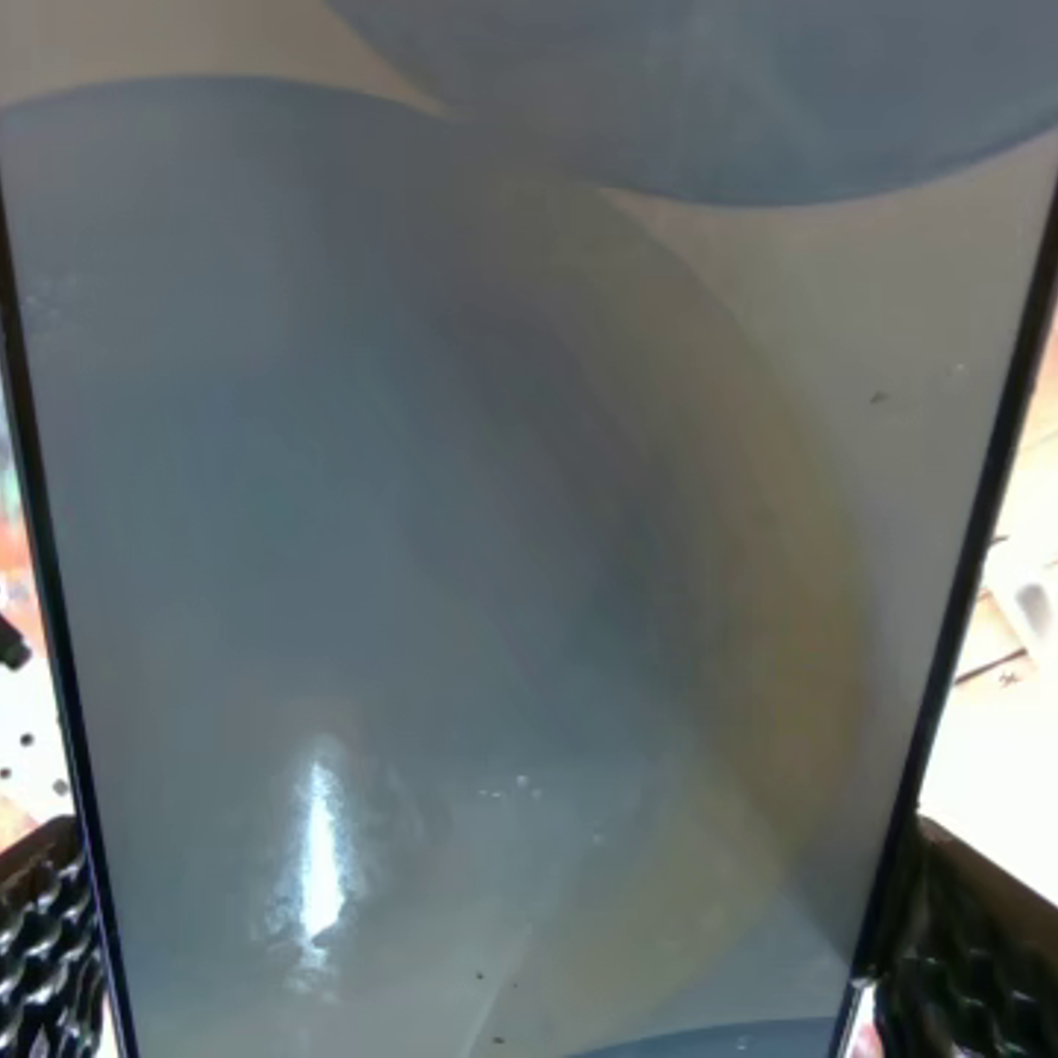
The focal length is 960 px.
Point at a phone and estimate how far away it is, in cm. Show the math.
Position in the image: (527, 298)
Edge pixels: (33, 529), (991, 529)
Size in pixels = 991 - 33 = 958 px
Actual size: about 7.6 cm
Distance = focal length * actual size / size in pixels = 960 * 7.6 / 958 = 7.6 cm
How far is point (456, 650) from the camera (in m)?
0.081
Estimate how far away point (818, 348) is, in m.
0.071
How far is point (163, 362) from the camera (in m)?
0.072
